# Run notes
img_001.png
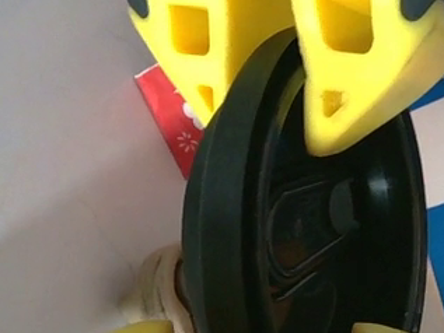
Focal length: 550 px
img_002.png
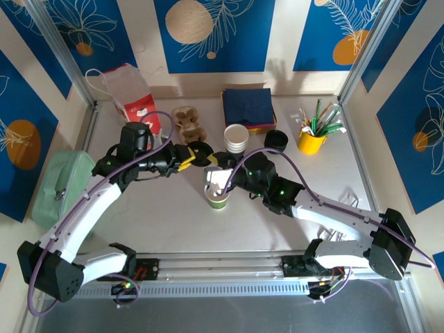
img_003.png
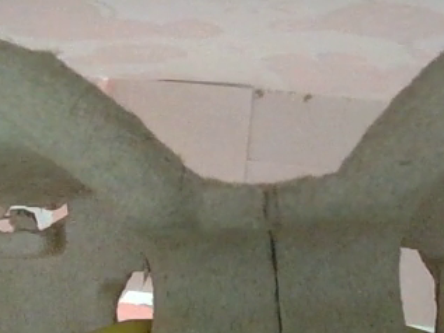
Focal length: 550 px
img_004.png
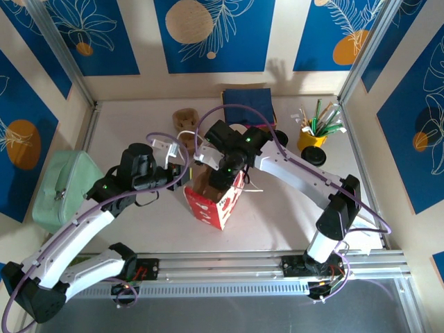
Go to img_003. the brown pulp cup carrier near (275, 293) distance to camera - 2.5 inches.
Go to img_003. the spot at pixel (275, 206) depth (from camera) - 2.5 inches.
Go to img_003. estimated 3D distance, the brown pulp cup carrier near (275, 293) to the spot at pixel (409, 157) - 0.8 inches.
